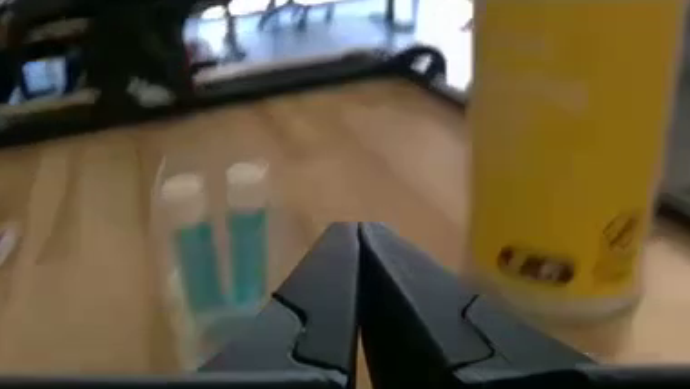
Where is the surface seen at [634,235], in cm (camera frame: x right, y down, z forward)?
(15.6, 2.2, 33.3)

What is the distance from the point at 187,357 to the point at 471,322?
304 millimetres

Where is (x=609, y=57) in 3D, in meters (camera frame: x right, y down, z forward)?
(0.121, -0.063, 0.276)

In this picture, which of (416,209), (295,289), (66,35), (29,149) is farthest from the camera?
(29,149)

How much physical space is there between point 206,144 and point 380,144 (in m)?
0.19

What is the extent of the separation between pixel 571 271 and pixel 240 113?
18.33 inches

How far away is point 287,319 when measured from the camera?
0.07 meters

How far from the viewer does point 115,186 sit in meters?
0.55

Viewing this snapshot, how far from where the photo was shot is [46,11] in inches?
14.52

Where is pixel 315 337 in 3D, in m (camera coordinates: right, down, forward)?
(-0.003, 0.015, 0.066)

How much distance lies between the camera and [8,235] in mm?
474

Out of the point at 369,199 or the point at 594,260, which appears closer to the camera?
the point at 594,260

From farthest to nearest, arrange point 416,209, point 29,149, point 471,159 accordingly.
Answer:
1. point 29,149
2. point 416,209
3. point 471,159

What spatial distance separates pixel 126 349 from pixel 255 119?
0.38 metres

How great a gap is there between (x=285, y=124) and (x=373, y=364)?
1.895 feet

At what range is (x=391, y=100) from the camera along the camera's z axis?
0.70 m

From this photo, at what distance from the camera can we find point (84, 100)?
27.92 inches

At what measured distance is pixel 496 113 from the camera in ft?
1.03

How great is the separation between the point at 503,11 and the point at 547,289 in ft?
0.51

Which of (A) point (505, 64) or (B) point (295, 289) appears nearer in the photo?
(B) point (295, 289)

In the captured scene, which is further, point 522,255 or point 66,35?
point 66,35

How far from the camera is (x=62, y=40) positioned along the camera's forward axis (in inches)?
16.92

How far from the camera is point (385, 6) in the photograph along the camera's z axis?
4437 mm
